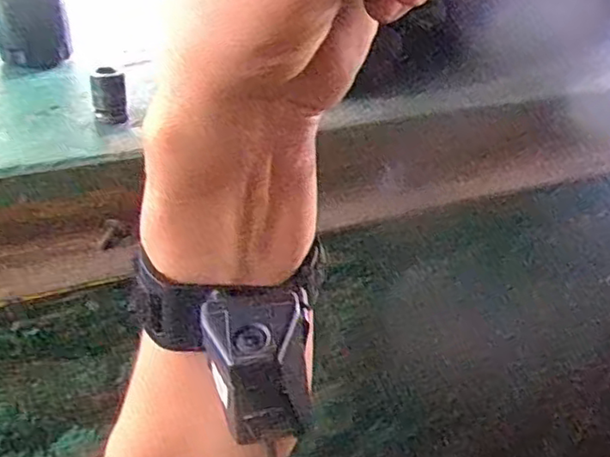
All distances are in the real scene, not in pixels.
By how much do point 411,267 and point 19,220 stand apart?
316mm

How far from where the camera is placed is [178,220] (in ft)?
0.760

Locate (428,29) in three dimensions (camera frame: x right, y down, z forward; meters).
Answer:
(0.108, -0.174, 0.569)

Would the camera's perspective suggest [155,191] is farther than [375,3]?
Yes

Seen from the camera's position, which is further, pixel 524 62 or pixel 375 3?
pixel 524 62

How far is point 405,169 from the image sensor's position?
0.564 metres

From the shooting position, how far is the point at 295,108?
0.206m

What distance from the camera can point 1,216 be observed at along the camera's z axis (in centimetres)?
44.3

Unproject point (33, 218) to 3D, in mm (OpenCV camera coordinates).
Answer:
(-189, -7, 452)

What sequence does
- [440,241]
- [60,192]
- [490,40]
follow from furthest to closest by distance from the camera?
[490,40] > [440,241] > [60,192]

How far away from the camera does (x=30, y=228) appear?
45.2cm

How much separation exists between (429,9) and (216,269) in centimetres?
39.5

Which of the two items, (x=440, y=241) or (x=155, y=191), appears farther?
(x=440, y=241)

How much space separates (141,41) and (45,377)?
0.367 metres

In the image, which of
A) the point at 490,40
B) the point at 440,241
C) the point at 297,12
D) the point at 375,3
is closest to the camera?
the point at 297,12

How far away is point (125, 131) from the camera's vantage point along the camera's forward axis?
494 mm

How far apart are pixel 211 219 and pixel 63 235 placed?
0.267 m

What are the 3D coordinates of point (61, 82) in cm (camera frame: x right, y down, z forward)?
(-21.4, -12.8, 57.1)

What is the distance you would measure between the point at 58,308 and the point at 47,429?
4.51 inches

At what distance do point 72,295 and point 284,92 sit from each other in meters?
0.292

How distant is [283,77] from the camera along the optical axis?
0.624 feet

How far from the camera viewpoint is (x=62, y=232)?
0.460m

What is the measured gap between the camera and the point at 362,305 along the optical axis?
22.72 inches
